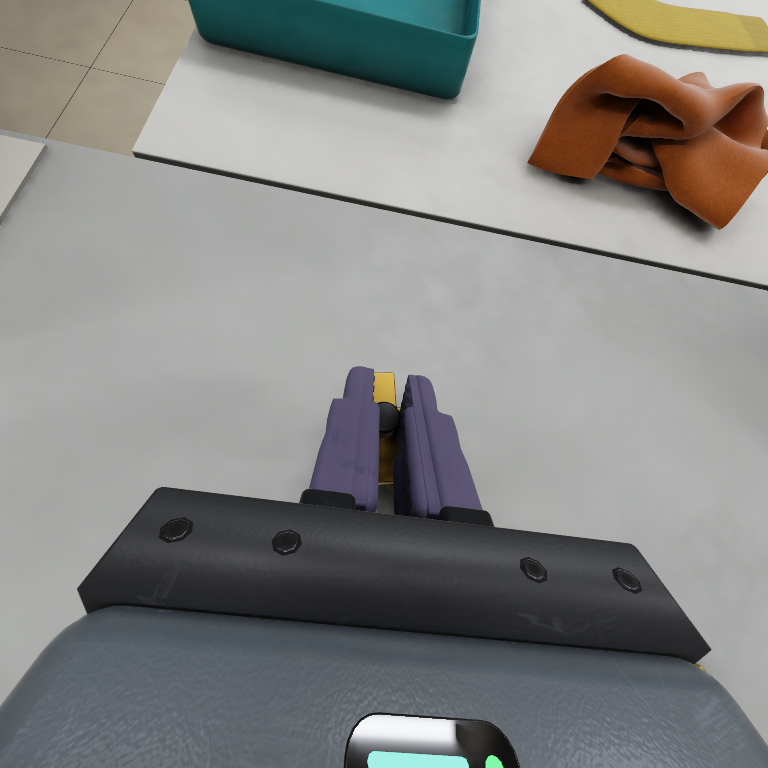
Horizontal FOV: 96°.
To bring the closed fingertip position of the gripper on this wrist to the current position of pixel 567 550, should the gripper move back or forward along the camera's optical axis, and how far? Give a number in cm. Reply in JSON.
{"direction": "back", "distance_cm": 8.8}

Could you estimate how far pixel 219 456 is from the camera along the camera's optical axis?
0.229 m

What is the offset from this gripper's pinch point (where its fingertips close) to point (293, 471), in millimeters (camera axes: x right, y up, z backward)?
(-62, -53, -78)

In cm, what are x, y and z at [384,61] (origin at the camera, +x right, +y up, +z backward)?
(0.0, 31.4, -33.4)

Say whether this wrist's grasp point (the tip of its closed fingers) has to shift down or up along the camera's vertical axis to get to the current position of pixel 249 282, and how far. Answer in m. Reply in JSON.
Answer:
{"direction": "up", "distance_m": 0.086}

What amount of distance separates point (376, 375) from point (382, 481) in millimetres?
51

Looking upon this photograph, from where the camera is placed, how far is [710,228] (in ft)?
1.157

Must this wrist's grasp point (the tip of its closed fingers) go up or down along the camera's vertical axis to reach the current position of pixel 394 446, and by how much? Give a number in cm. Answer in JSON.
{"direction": "down", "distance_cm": 2.3}

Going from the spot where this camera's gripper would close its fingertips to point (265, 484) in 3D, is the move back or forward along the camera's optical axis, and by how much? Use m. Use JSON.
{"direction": "forward", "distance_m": 0.074}

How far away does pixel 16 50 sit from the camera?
140.4 cm

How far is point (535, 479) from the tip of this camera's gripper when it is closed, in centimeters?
16.0

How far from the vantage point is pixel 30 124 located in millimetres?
1305

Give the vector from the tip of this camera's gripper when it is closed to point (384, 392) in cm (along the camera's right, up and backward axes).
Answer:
(-0.1, 0.2, -1.4)

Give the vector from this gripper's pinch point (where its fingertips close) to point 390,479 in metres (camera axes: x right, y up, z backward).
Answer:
(0.002, -0.037, -0.002)

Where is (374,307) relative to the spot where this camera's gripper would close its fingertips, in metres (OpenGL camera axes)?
(-0.008, 0.068, -0.123)

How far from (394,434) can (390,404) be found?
2.1cm

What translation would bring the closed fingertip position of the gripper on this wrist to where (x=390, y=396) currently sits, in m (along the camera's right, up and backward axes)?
(0.002, 0.000, -0.014)

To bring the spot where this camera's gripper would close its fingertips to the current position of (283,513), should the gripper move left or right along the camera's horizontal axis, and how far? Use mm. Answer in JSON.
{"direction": "left", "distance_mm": 19}

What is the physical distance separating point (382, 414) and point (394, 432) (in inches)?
0.79

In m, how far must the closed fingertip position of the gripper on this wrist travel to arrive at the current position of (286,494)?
0.119
